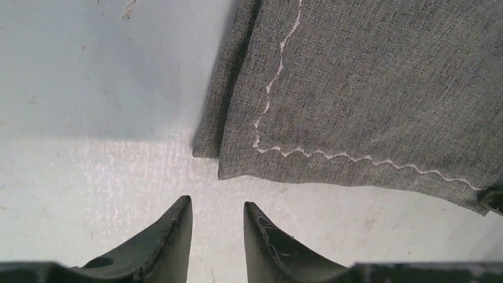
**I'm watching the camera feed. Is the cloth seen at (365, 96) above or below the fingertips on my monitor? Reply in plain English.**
The cloth seen at (365, 96) appears above the fingertips in the photo.

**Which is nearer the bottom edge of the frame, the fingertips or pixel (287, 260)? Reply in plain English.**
Pixel (287, 260) is nearer the bottom of the frame than the fingertips.

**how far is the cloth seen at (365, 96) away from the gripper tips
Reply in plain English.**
The gap from the gripper tips to the cloth is around 121 mm.

